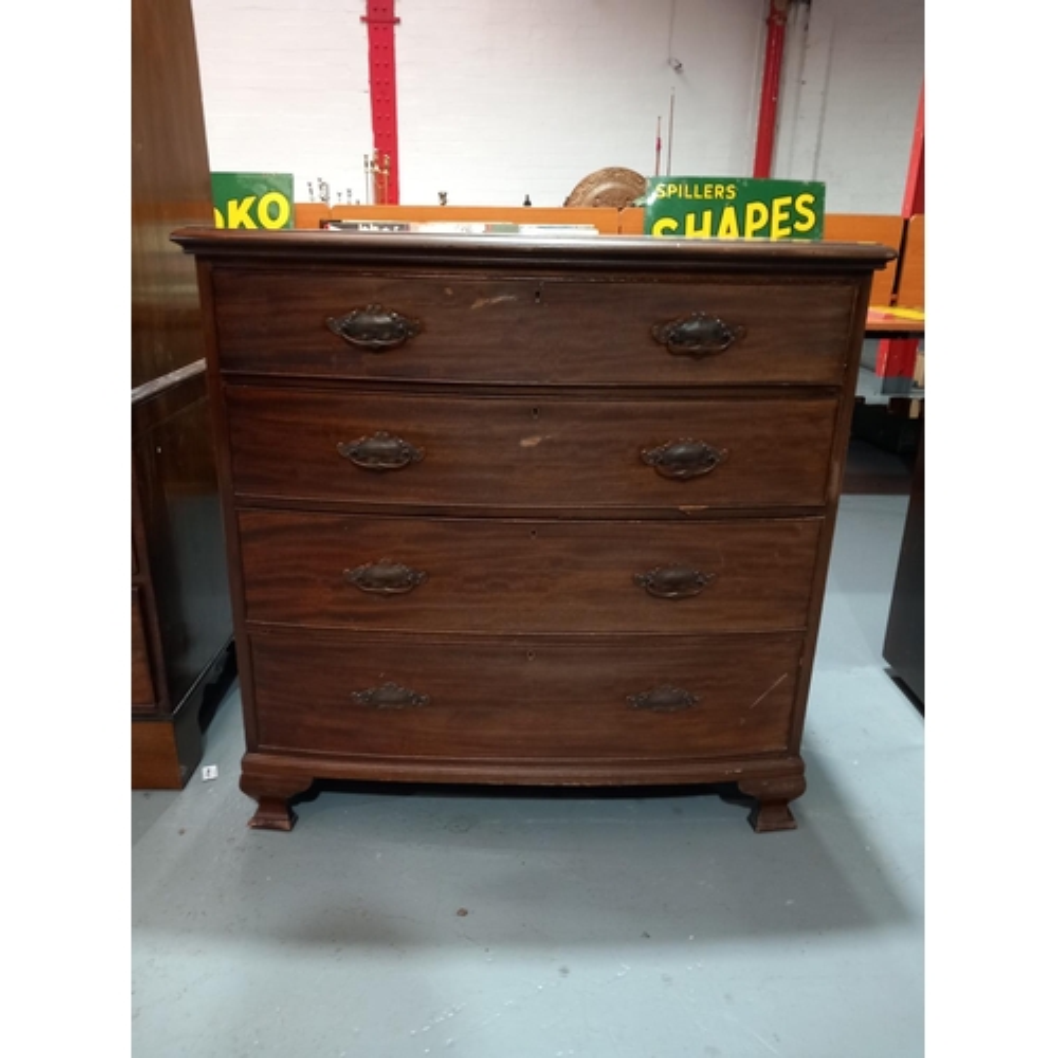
### Length of the second drawer seen at (530, 449)? No need to be exact.
0.9 metres

### Is the carved foot seen at (274, 798) more than 0.2 metres in width? Answer yes or no.
no

### Determine the physical width of the chest of drawers seen at (530, 502). No need to be exact.
1.0 metres

### Tell me how long the top drawer seen at (532, 326) is, end to end. No need to be exact.
0.9 metres

